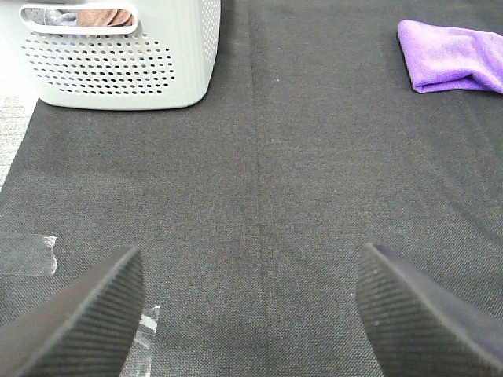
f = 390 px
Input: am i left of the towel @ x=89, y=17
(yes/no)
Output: no
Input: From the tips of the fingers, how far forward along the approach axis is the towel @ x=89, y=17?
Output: About 28.1 cm, forward only.
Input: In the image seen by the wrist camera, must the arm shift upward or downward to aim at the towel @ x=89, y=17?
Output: Up.
